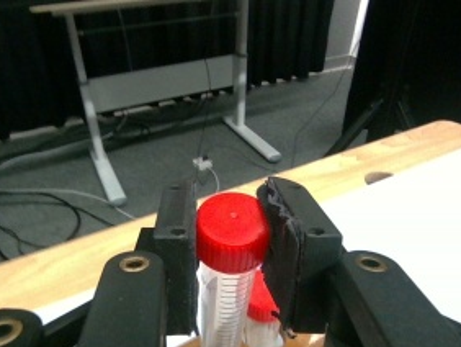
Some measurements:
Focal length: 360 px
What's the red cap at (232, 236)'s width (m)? about 0.017 m
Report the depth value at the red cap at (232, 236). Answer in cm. about 8.0 cm
